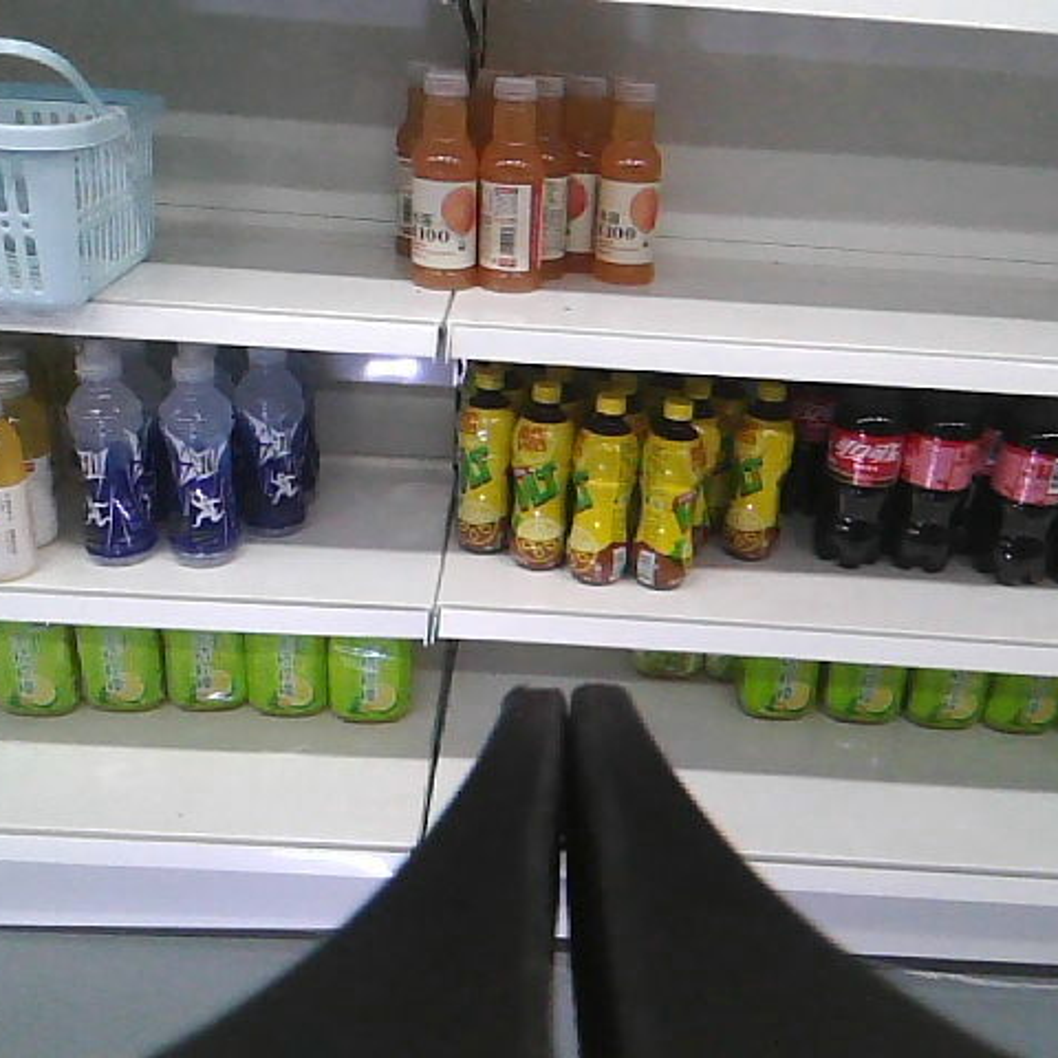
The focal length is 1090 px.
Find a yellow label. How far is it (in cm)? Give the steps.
Position in the image: (671, 461)
Endpoints: (664, 555), (673, 442)
Apparent span = sqrt((673 - 664)^2 + (555 - 442)^2) = 113 px
True span ≈ 12.0 cm
Distance = focal length * true span / apparent span = 1090 * 12.0 / 113 = 115.8 cm
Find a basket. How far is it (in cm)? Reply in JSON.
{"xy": [9, 188], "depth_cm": 85.5}
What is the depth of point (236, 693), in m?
1.33
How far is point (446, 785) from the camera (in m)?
1.23
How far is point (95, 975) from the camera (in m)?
1.15
